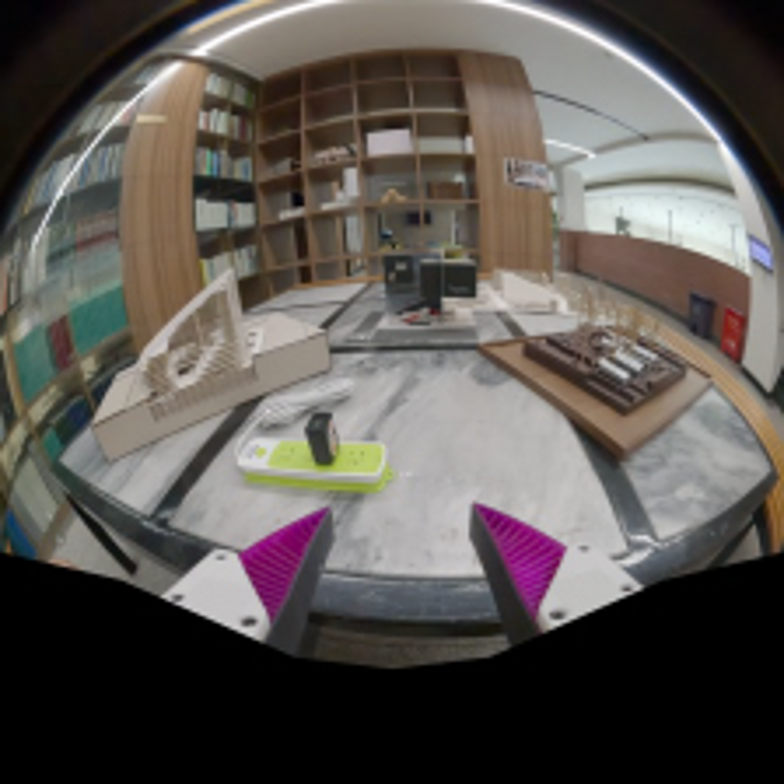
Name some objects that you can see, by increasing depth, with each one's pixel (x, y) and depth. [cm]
- black box: [320, 428]; 32.6 cm
- green white power strip: [358, 467]; 34.5 cm
- brown architectural model: [617, 372]; 46.4 cm
- white architectural model: [211, 358]; 49.1 cm
- black box: [460, 278]; 78.1 cm
- black box: [432, 271]; 78.6 cm
- black box: [400, 271]; 92.9 cm
- white architectural model: [523, 295]; 113.8 cm
- white box: [397, 141]; 222.1 cm
- white box: [351, 183]; 240.9 cm
- white box: [428, 145]; 387.8 cm

